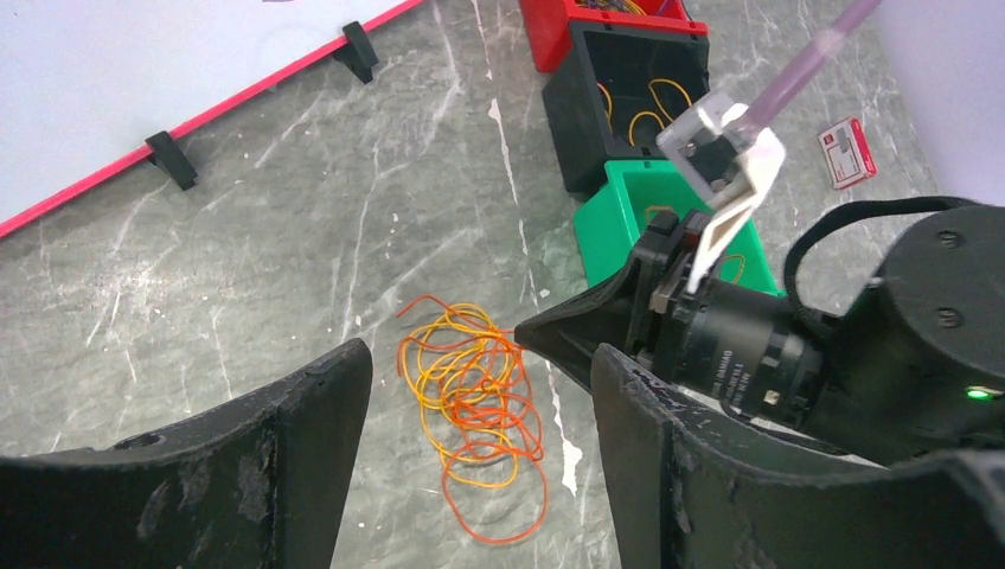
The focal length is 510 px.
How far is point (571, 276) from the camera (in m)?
0.420
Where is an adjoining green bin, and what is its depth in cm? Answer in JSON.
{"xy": [647, 186], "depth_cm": 39.9}
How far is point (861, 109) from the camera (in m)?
0.638
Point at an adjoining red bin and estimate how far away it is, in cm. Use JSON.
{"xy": [549, 38], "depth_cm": 43.6}
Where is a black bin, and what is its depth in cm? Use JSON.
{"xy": [626, 59], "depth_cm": 43.8}
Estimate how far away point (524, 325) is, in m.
0.312
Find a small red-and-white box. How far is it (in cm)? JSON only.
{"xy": [843, 139], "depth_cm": 56.4}
